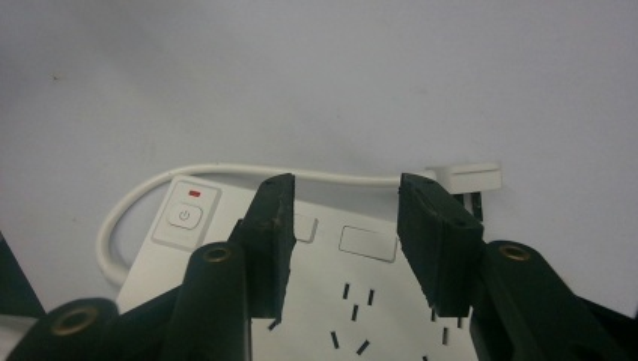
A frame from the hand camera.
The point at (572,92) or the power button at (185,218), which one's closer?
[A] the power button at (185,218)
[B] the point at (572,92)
A
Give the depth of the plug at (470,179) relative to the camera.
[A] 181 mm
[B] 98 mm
A
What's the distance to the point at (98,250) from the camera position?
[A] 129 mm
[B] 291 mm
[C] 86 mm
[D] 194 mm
D
